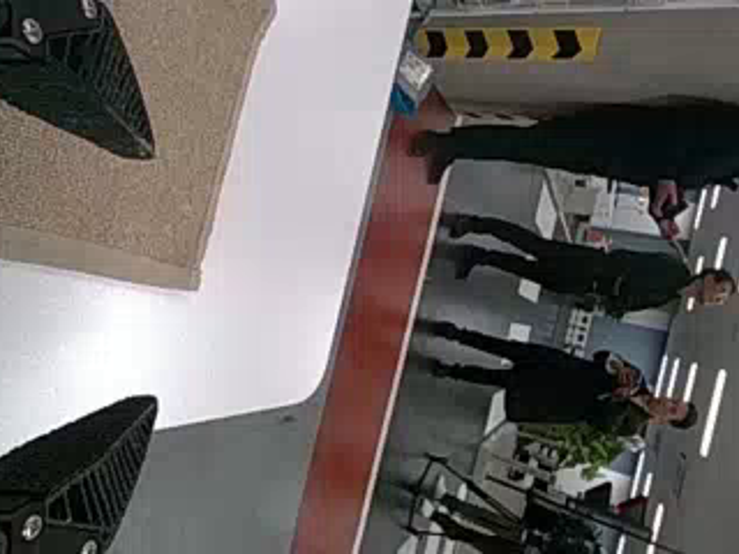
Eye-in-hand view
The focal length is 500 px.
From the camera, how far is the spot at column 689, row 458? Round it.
~7.8 meters.
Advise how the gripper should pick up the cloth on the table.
Pinch an edge or corner and lift gently.
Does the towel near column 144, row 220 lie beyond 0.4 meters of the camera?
Nope.
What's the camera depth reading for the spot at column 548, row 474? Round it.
~6.8 meters.
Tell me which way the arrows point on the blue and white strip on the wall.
The chevron strip is yellow and black, not blue and white.
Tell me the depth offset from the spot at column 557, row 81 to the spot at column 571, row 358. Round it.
~1.0 meters.
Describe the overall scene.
Two black ridged gripper fingers hover over a white table with a tan cloth on it. Beyond the table, several people in dark clothes stand in an indoor space with a red strip along the grey floor, a plant and bright ceiling lights. The view is turned sideways, so the people appear to lie horizontally.
